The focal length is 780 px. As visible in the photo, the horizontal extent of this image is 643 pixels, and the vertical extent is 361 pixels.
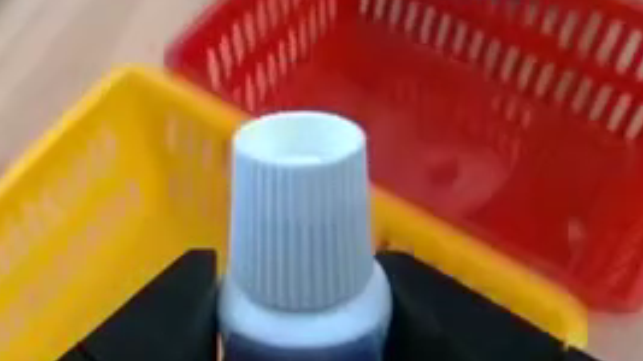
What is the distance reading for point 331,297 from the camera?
3.35 inches

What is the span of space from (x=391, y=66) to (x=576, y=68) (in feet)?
0.22

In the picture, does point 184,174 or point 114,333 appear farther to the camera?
point 184,174

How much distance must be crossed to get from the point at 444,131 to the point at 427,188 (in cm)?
2.7

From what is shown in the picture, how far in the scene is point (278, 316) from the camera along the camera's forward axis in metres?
0.08

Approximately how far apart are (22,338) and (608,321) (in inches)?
7.32

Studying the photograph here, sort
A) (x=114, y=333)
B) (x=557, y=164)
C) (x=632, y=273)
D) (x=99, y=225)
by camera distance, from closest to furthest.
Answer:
(x=114, y=333)
(x=632, y=273)
(x=99, y=225)
(x=557, y=164)

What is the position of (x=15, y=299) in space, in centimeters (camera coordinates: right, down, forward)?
(-9.4, 3.7, 23.2)

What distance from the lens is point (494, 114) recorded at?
0.994 ft

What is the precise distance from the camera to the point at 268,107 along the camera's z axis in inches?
11.52

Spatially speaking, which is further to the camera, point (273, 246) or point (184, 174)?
point (184, 174)

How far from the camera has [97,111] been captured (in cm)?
23.2

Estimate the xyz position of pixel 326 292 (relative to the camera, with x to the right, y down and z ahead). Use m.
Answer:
(0.000, 0.012, 0.085)

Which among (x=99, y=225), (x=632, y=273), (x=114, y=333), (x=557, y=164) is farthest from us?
(x=557, y=164)

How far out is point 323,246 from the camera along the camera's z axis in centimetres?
8.4

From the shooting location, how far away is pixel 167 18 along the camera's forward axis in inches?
12.88

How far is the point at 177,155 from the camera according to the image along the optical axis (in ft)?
0.82

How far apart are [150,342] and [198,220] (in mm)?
192

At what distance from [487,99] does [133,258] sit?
0.480ft

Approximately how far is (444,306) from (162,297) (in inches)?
1.24

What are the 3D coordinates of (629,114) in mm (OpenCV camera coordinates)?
(107, -24, 288)

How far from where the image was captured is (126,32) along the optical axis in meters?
0.32
